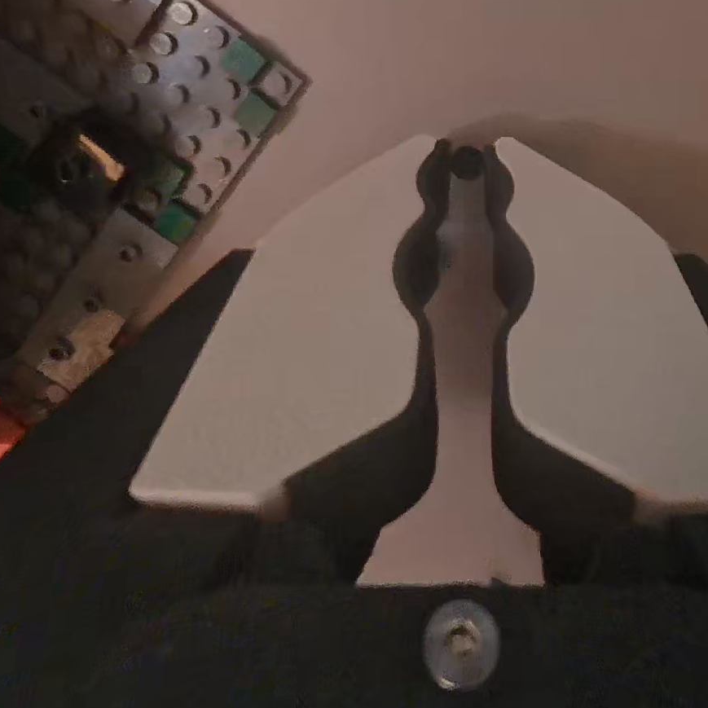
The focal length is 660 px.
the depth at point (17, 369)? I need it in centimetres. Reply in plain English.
Its depth is about 18.4cm.
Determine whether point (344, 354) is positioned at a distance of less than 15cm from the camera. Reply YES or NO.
YES
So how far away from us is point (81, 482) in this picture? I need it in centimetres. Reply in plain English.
7.4cm or so.
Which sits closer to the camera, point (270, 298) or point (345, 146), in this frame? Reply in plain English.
The nearer one is point (270, 298).
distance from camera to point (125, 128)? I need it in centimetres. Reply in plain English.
14.8cm or so.
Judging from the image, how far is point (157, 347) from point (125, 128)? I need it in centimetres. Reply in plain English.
I'd say 8.3cm.
